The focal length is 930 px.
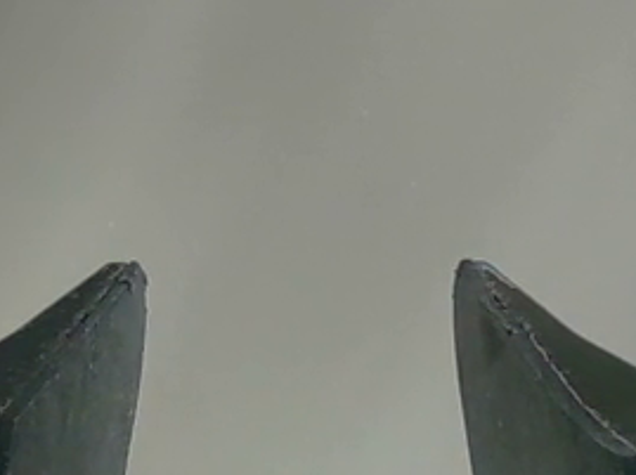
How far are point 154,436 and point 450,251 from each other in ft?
0.506

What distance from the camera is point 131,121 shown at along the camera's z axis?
0.339 m

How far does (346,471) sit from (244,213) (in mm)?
141

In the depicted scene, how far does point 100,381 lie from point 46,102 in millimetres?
224

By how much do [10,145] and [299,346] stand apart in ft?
0.500

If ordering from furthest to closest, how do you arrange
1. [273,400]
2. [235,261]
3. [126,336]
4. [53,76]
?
[273,400] → [235,261] → [53,76] → [126,336]

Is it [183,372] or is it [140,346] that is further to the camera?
[183,372]

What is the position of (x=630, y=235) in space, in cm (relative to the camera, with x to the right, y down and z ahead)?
(16.0, -0.2, 47.9)

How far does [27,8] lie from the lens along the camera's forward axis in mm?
310

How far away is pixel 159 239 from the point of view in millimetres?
360

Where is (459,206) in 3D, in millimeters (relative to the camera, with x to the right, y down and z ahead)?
(64, -14, 422)

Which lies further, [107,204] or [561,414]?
[107,204]

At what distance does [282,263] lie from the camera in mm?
388

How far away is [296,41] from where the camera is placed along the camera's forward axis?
0.360 meters

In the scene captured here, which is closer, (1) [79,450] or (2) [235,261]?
(1) [79,450]

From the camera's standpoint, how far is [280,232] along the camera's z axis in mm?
383

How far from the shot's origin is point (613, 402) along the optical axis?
9.0 cm

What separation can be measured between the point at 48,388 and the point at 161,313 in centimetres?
27.6

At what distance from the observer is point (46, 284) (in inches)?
13.54

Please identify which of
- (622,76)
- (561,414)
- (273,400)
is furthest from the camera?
(622,76)

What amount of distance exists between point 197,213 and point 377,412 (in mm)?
138

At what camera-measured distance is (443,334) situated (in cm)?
44.1

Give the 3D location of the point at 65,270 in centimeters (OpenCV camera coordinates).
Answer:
(-9.5, 1.2, 34.6)
